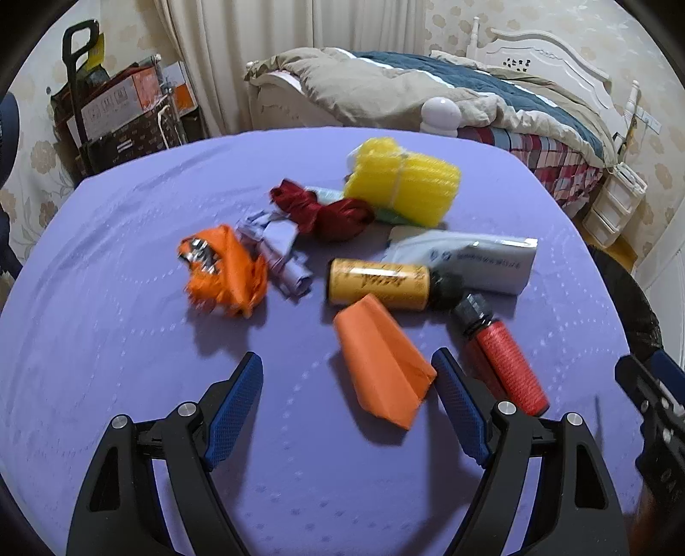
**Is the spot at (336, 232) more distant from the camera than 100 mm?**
Yes.

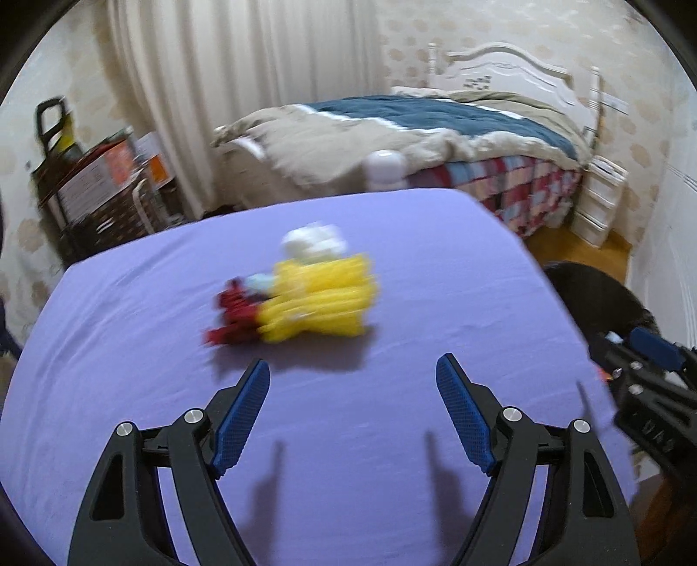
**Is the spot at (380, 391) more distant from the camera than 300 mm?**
No.

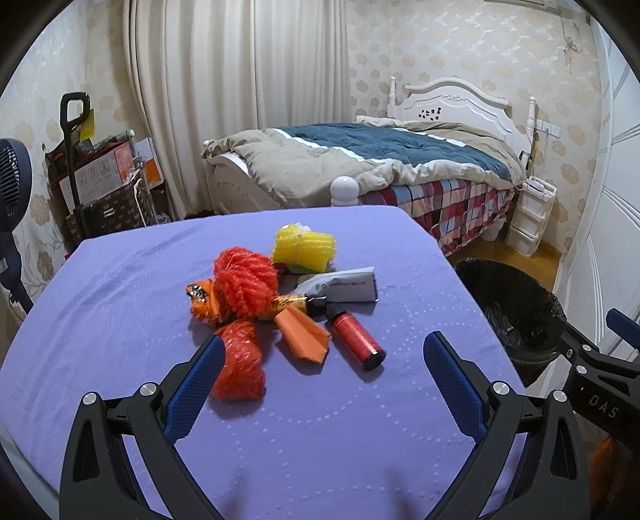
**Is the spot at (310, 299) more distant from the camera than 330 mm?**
No.

